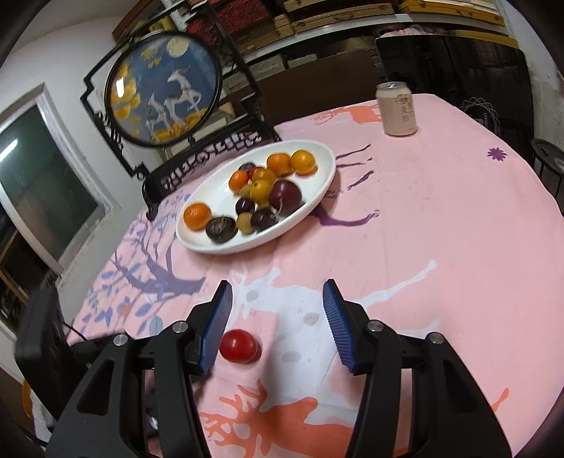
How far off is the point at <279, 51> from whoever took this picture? About 0.877 m.
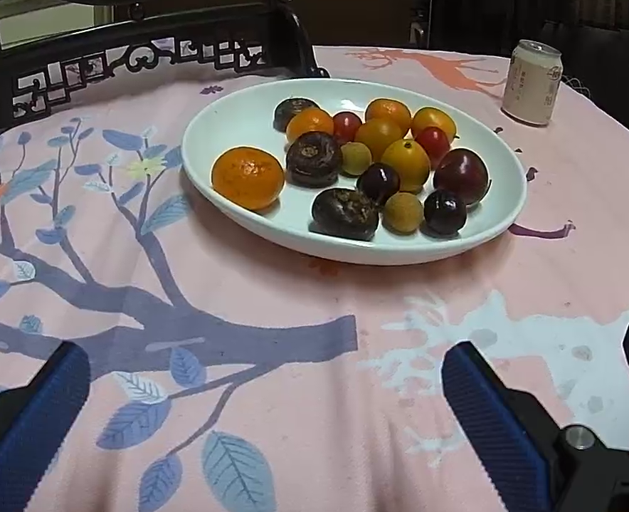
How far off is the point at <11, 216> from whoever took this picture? About 0.272 m.
